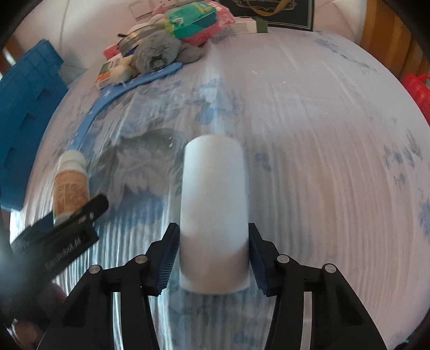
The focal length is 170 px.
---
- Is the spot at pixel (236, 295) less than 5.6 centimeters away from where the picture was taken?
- No.
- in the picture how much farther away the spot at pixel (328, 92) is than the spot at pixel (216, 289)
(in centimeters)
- 6.7 centimeters.
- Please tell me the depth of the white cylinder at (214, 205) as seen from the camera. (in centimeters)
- 9.9 centimeters.
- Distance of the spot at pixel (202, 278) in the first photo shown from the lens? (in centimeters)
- 8.8 centimeters.
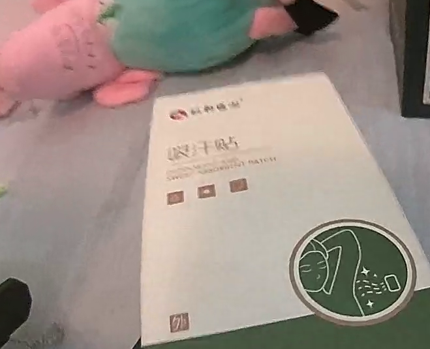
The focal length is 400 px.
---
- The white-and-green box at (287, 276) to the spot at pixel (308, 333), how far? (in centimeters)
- 1.7 centimeters.
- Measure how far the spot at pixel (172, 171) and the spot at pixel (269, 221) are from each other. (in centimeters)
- 4.0 centimeters.
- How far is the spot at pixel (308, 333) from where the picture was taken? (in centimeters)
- 8.4 centimeters.
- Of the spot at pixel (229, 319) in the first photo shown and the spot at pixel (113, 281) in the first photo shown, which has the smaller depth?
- The spot at pixel (113, 281) in the first photo shown.
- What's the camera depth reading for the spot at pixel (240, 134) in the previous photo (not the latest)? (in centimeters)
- 15.1 centimeters.
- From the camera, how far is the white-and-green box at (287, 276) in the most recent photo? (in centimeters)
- 9.7 centimeters.
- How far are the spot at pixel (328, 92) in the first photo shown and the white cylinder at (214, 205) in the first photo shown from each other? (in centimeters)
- 21.0 centimeters.
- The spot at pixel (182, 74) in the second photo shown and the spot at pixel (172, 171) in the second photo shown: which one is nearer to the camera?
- The spot at pixel (172, 171) in the second photo shown.
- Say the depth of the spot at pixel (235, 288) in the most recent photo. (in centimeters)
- 9.7 centimeters.
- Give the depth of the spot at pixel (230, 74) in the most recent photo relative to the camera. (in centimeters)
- 27.5 centimeters.
